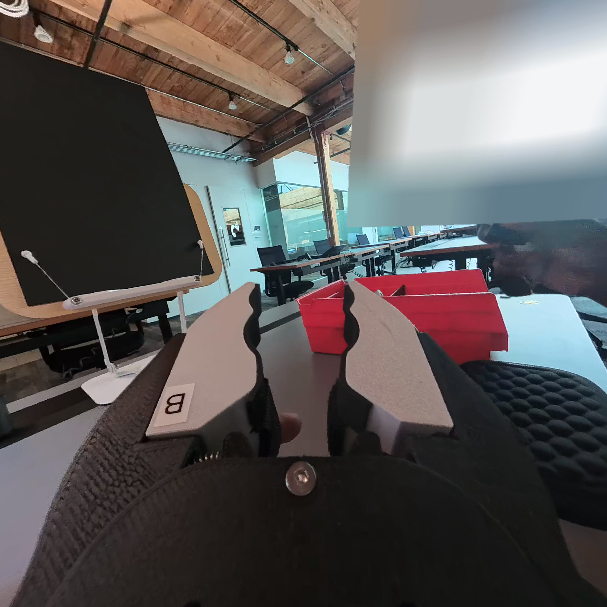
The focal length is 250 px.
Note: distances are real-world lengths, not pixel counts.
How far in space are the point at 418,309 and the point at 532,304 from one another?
384mm

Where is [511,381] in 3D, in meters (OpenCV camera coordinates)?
(0.217, 0.081, 0.266)

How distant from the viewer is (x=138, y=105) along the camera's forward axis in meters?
0.539

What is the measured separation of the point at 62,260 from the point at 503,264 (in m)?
0.579

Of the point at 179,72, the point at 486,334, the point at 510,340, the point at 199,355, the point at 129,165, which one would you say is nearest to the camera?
the point at 199,355

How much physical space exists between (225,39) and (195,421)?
4.459 m

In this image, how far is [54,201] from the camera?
40.2cm

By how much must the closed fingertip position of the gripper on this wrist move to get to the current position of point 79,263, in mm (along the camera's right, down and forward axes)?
(-354, -54, 259)

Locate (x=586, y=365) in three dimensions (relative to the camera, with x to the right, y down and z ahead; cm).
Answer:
(33.8, 7.5, 30.4)

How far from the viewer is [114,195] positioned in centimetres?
46.1

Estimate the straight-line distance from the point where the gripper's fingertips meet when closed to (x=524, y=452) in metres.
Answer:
0.109

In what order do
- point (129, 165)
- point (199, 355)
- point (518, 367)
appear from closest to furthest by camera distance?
point (199, 355) < point (518, 367) < point (129, 165)

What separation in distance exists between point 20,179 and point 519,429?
26.95 inches

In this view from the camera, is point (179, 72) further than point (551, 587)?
Yes

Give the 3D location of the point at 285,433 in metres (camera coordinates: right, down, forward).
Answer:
(-0.017, 0.124, 0.241)

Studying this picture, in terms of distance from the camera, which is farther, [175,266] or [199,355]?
[175,266]

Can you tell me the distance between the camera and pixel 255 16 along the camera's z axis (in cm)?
274.3

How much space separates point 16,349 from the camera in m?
1.244

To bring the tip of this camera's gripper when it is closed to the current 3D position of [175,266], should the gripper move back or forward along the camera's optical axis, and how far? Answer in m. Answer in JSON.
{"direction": "forward", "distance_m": 0.360}

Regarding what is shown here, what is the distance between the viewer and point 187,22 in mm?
2760

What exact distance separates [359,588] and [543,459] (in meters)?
0.223

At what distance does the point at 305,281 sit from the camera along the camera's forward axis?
3324mm

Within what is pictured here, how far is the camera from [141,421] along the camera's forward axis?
64 mm

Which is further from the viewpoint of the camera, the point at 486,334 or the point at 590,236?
the point at 486,334

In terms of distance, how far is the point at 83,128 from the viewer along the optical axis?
456 millimetres

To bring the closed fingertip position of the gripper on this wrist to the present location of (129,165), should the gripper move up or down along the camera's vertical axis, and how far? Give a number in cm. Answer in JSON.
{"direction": "up", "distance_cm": 25.8}

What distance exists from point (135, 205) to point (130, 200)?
0.012m
